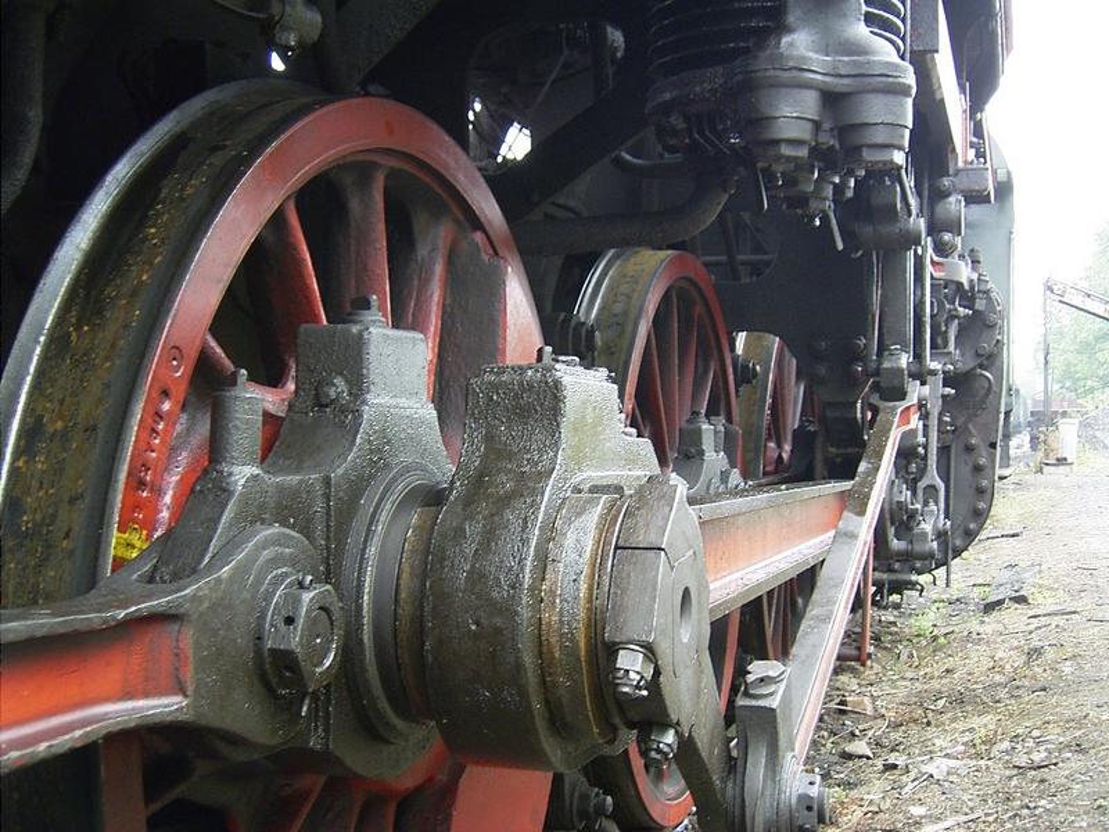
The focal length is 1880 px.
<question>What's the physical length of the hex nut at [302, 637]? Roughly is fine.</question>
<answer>about 9 cm</answer>
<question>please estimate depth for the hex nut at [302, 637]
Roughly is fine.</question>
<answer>about 151 cm</answer>
